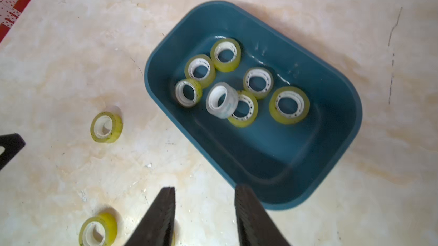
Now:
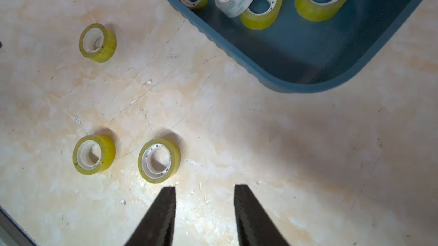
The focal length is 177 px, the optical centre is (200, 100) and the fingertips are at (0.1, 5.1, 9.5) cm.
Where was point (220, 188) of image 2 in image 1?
out of view
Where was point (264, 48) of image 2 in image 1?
[246, 144]
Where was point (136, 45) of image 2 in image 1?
[139, 130]
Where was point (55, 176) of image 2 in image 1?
out of view
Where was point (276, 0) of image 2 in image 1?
[254, 107]
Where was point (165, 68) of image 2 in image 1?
[163, 153]
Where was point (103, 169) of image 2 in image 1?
out of view
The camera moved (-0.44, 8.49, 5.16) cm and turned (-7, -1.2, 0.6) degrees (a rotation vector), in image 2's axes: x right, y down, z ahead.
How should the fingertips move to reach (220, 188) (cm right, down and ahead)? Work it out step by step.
In image 1: out of view, so can't triangulate
Depth by eye ≈ 19.9 cm
Right of the camera ≈ 2.2 cm
Down from the camera ≈ 9.2 cm
Offset = (right, down, depth) - fingertips = (2.2, 9.2, 19.9) - (0.1, 5.1, 9.5) = (2.1, 4.1, 10.4) cm
Between the fingers? no
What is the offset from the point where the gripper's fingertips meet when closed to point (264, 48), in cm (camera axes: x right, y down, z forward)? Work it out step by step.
In image 1: (246, 144)
Lens distortion: small, but non-square pixels can throw off triangulation
Depth by eye ≈ 21.3 cm
Right of the camera ≈ 7.6 cm
Down from the camera ≈ -5.8 cm
Offset = (right, down, depth) - fingertips = (7.6, -5.8, 21.3) - (0.1, 5.1, 9.5) = (7.5, -10.9, 11.8) cm
Between the fingers? no
